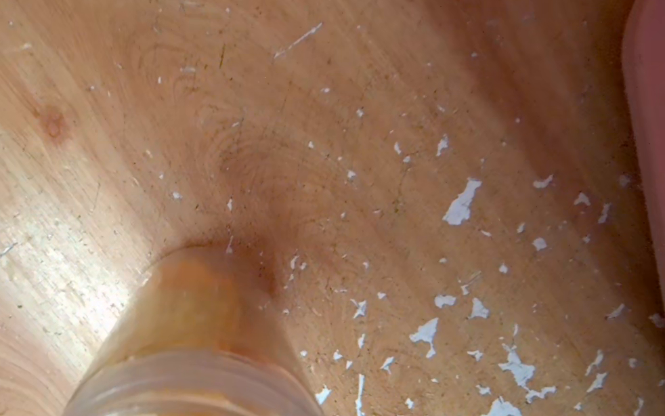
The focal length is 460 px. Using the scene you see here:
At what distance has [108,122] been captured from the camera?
0.580 ft

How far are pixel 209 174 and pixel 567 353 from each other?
0.175m

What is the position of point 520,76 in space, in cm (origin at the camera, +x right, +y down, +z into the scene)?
(7.0, -4.7, 21.8)

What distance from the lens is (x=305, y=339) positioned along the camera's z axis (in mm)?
206

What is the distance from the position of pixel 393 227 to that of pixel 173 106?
4.12 inches

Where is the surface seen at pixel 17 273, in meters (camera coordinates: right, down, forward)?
(-0.137, 0.025, 0.170)

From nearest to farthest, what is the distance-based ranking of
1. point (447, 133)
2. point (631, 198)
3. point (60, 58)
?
1. point (60, 58)
2. point (447, 133)
3. point (631, 198)

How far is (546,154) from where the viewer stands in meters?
0.223

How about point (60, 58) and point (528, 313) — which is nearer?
point (60, 58)

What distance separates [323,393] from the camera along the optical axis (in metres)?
0.210

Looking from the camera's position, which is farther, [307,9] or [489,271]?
[489,271]

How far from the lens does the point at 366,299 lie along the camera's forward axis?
21.1cm

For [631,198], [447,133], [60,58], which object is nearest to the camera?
[60,58]

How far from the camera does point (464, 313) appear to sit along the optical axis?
0.222 m

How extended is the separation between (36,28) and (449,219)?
0.613ft

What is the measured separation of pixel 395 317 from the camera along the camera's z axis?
21.5 cm

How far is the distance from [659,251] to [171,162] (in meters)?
0.208

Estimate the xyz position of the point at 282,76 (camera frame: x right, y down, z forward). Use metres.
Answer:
(-0.022, -0.050, 0.194)

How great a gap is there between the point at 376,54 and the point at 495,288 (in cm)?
10.6

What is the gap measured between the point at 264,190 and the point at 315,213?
0.024 meters

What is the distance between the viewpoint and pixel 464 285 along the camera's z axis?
221 mm

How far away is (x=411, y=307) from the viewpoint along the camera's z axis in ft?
0.709

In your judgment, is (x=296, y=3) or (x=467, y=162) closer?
(x=296, y=3)
